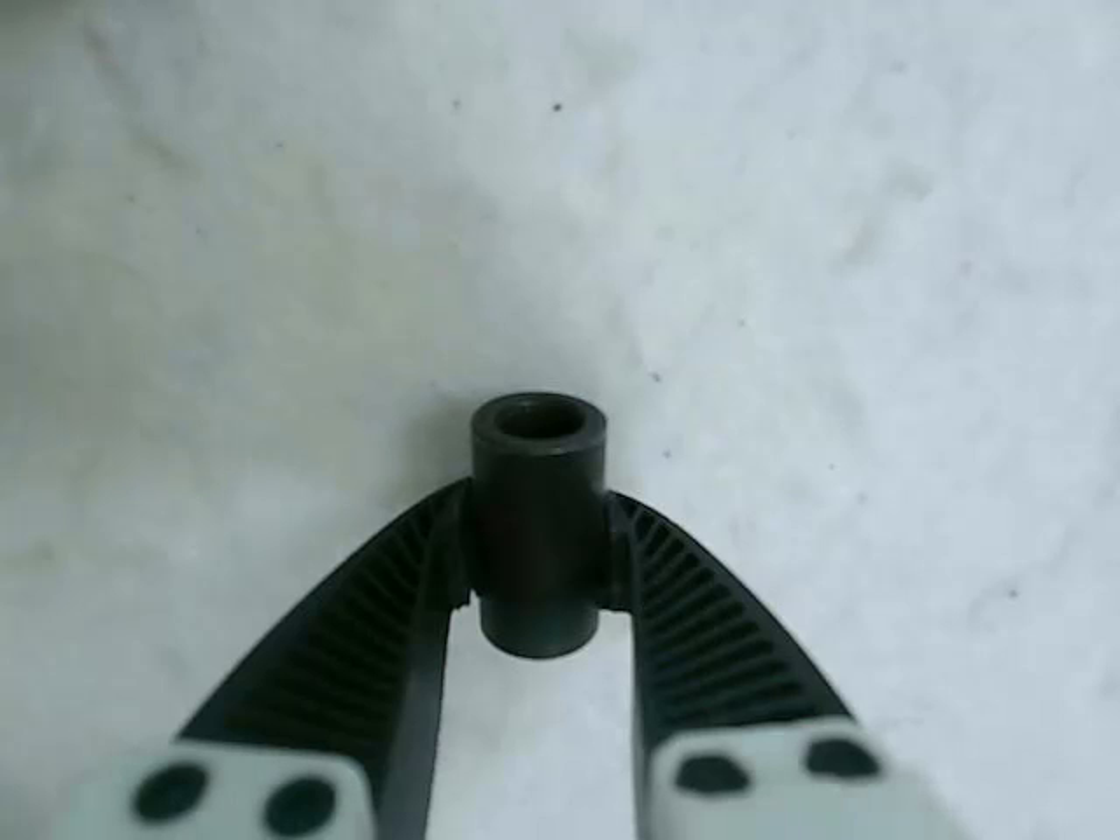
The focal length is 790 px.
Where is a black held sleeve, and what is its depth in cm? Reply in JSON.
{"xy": [536, 525], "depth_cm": 11.1}
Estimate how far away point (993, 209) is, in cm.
11.3
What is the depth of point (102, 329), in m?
0.12
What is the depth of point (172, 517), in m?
0.13
